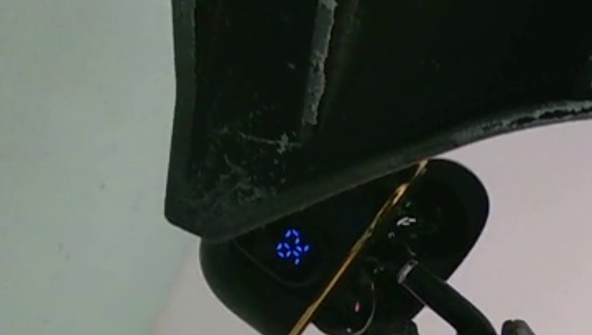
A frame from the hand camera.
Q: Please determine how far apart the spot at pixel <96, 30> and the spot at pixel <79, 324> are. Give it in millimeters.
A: Between the spot at pixel <96, 30> and the spot at pixel <79, 324>, the distance is 252 mm.
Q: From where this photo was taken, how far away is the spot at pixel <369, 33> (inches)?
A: The camera sees the spot at pixel <369, 33> at a depth of 4.4 in.
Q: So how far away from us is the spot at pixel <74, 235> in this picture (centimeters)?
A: From the viewpoint of this photo, the spot at pixel <74, 235> is 53.9 cm away.
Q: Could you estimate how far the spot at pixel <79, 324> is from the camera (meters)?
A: The spot at pixel <79, 324> sits 0.602 m from the camera.
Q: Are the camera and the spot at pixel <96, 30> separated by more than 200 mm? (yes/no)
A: Yes.
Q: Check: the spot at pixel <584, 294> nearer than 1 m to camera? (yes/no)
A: Yes.
